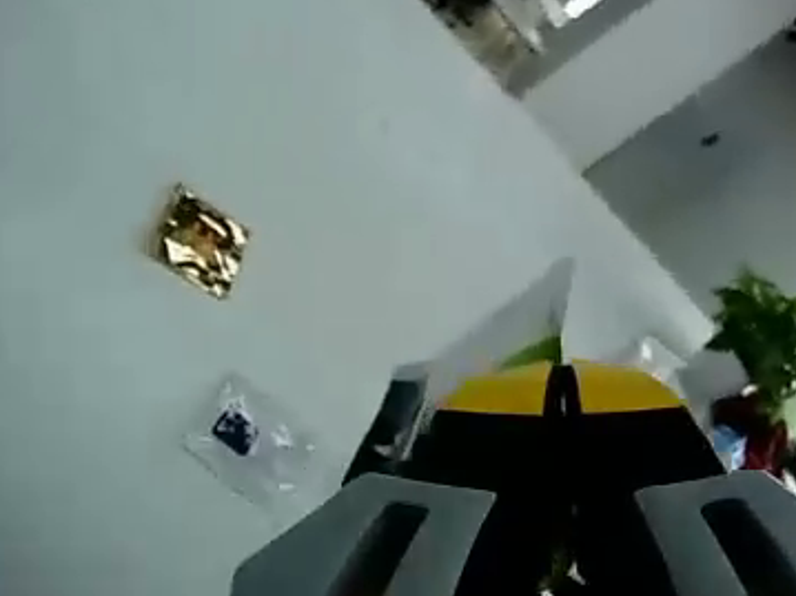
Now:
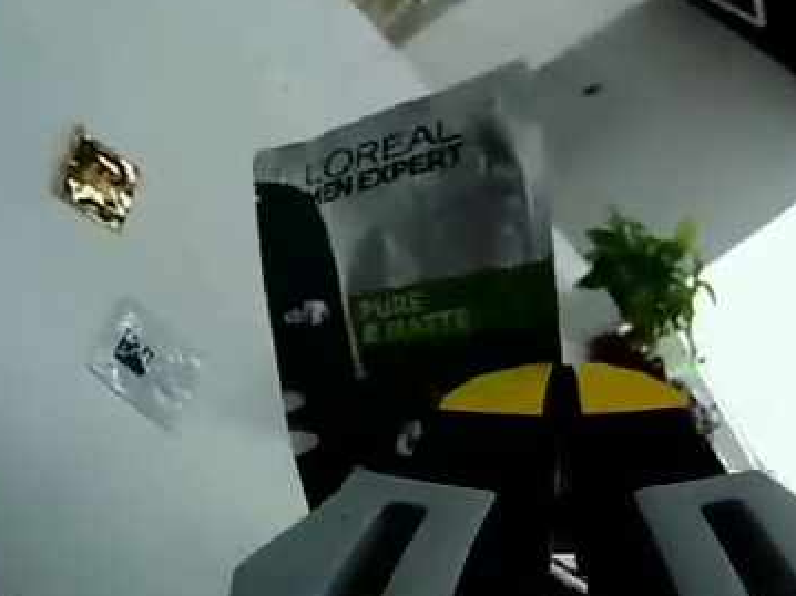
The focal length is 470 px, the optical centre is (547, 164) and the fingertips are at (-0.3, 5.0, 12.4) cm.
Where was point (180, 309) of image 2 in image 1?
[289, 383]
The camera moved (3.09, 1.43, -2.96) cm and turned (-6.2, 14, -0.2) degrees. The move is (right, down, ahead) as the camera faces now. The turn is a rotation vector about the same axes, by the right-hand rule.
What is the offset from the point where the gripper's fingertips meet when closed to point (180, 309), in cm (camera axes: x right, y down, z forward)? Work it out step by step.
Same point in image 1: (289, 383)
Lens distortion: too large to triangulate
Estimated depth ≈ 22.9 cm
Right of the camera ≈ -24.3 cm
Down from the camera ≈ 9.5 cm
Offset = (right, down, depth) - fingertips = (-24.3, 9.5, 22.9) - (-0.3, 5.0, 12.4) = (-24.0, 4.5, 10.5) cm
Is that point where the fingertips would close? no
